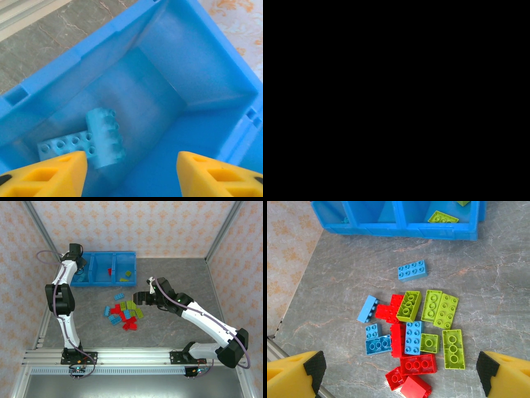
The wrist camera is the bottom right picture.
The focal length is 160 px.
- forward distance from the gripper tips along the gripper's axis to the lone light blue brick at <412, 269>: 27 centimeters
- the lone light blue brick at <412, 269> left/right of gripper: right
